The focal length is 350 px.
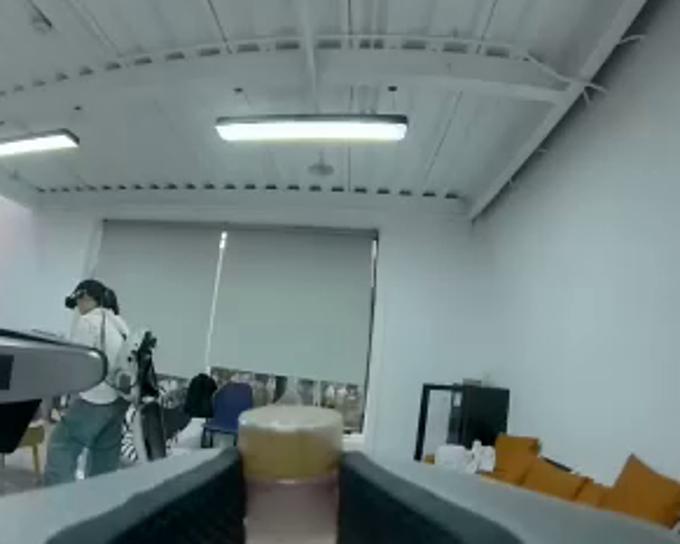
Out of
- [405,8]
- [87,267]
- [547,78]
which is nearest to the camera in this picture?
[405,8]

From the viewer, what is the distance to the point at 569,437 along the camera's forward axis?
6.215 feet

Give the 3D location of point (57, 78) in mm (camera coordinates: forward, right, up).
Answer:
(1947, -2078, 1506)

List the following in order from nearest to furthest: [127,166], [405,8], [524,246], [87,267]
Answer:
[405,8] → [524,246] → [127,166] → [87,267]

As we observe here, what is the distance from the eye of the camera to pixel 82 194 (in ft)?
12.974

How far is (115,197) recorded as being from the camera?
396.8 centimetres

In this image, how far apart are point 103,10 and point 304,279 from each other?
10.255 feet

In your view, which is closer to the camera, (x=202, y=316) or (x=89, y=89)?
(x=89, y=89)

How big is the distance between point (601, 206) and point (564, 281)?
0.571 m

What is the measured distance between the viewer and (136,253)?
4.081 m

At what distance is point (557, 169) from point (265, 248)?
3.029 metres

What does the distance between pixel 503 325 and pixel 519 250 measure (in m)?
0.685

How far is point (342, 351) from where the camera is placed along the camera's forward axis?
3.813 m

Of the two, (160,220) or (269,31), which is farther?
(160,220)

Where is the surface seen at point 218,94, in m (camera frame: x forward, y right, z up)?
(2.351, -0.870, 1.334)

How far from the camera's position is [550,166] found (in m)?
2.441

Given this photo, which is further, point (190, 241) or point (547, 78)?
point (190, 241)

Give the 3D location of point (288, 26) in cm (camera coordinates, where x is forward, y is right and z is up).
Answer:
(178.5, -25.8, 142.1)

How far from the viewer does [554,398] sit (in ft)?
6.999

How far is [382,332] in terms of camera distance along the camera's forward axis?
3.687m

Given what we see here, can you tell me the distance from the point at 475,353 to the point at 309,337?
1.777 metres

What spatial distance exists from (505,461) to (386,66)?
268.0cm

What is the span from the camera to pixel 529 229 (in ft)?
9.070
